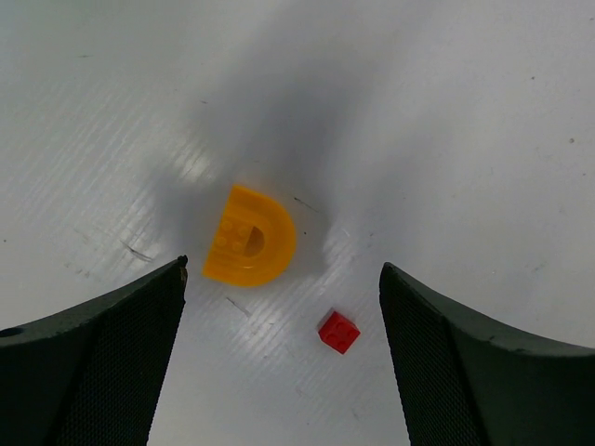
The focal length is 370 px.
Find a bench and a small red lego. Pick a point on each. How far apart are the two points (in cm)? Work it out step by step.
Bench: at (446, 138), depth ≈ 19.5 cm
Small red lego: at (338, 332), depth ≈ 20.1 cm
Offset in the image plane ≈ 12.0 cm
Depth offset = 20.1 - 19.5 = 0.6 cm
Distance = √(offset in the image plane² + depth offset²) = √(12.0² + 0.6²) = 12.0 cm
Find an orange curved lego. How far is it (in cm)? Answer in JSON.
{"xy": [249, 235], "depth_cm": 18.1}
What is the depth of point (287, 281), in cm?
19.6
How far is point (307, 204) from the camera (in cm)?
19.0
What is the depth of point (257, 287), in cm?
19.4
